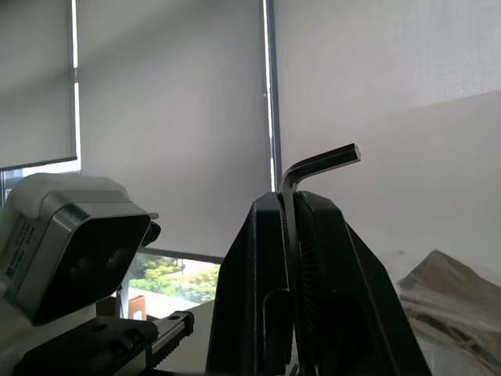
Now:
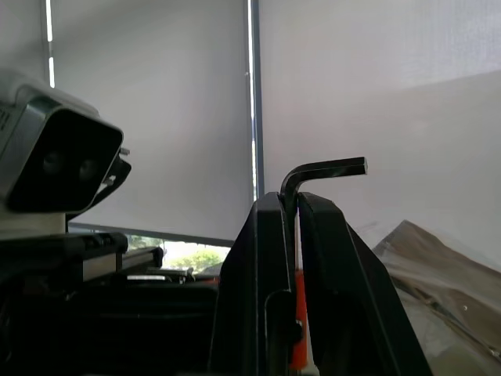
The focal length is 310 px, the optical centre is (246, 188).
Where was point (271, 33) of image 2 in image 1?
[288, 54]
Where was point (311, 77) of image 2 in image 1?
[331, 97]
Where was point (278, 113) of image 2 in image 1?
[297, 133]
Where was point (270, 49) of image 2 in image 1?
[288, 70]
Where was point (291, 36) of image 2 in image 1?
[309, 57]
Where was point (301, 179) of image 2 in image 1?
on the gripper
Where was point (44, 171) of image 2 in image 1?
moved
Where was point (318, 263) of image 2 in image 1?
on the gripper
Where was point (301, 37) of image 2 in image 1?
[319, 57]
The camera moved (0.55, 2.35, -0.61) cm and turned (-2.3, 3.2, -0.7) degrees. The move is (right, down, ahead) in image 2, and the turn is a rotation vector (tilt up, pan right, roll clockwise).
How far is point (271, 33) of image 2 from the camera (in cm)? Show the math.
In image 1: (288, 54)
Lens distortion: small
With the camera's turn undone = (288, 54) rotated by (2.3, -3.2, 0.7) degrees = (273, 40)
Disparity in y = 40 - 33 = 7 px, too small to triangulate
Depth ≈ 78.2 cm
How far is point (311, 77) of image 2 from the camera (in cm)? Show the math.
In image 1: (331, 97)
Lens distortion: small
With the camera's turn undone = (331, 97) rotated by (2.3, -3.2, 0.7) degrees = (315, 86)
Disparity in y = 86 - 77 = 9 px, too small to triangulate
Depth ≈ 74.6 cm
